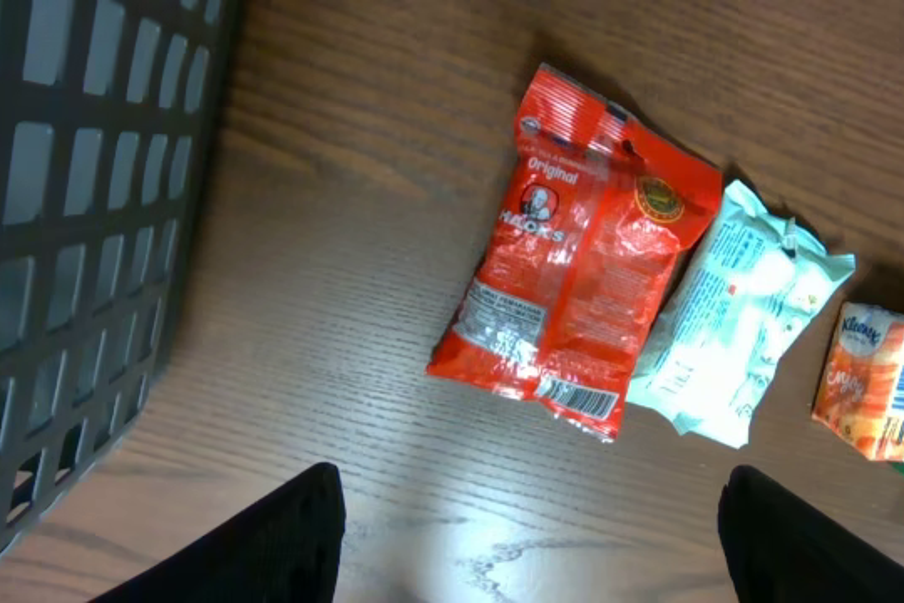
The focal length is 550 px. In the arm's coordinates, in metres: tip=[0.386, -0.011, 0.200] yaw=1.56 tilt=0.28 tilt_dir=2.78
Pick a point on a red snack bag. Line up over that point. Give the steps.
Red snack bag: at (611, 201)
Going straight down, the gripper lands at: (489, 301)
Offset right in the picture ≈ 0.057 m
Offset up in the picture ≈ 0.050 m
Picture right, in the arm's axes = (cos(yaw), sin(yaw)) = (cos(1.56), sin(1.56)) = (0.011, 1.000)
Picture up, in the arm's axes = (-sin(yaw), cos(yaw)) = (-1.000, 0.011)
Move = offset right × picture right + offset up × picture up = 0.057 × (0.011, 1.000) + 0.050 × (-1.000, 0.011) = (-0.049, 0.058) m
Goal = tip + move = (0.386, -0.011) + (-0.049, 0.058) = (0.337, 0.047) m
Distance to move = √((-0.049)² + 0.058²) = 0.076 m
Lined up already (within 0.02 m)? 0.076 ≥ 0.02, so no
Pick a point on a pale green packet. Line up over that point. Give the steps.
Pale green packet: at (764, 277)
Going straight down, the gripper lands at: (489, 301)
Offset right in the picture ≈ 0.143 m
Offset up in the picture ≈ 0.012 m
Picture right, in the arm's axes = (cos(yaw), sin(yaw)) = (cos(1.56), sin(1.56)) = (0.011, 1.000)
Picture up, in the arm's axes = (-sin(yaw), cos(yaw)) = (-1.000, 0.011)
Move = offset right × picture right + offset up × picture up = 0.143 × (0.011, 1.000) + 0.012 × (-1.000, 0.011) = (-0.010, 0.143) m
Goal = tip + move = (0.386, -0.011) + (-0.010, 0.143) = (0.376, 0.132) m
Distance to move = √((-0.010)² + 0.143²) = 0.143 m
Lined up already (within 0.02 m)? 0.143 ≥ 0.02, so no
